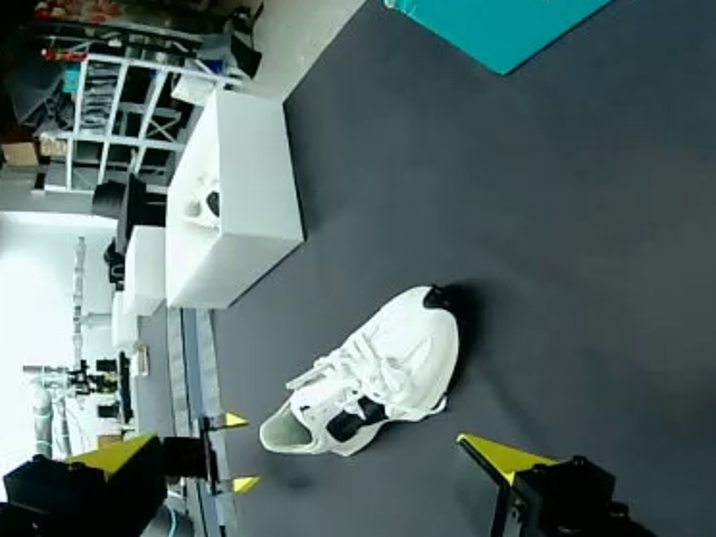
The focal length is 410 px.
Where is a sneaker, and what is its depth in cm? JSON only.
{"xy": [389, 374], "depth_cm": 36.7}
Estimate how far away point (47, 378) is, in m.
1.428
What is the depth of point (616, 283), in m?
0.245
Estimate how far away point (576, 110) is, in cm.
26.5
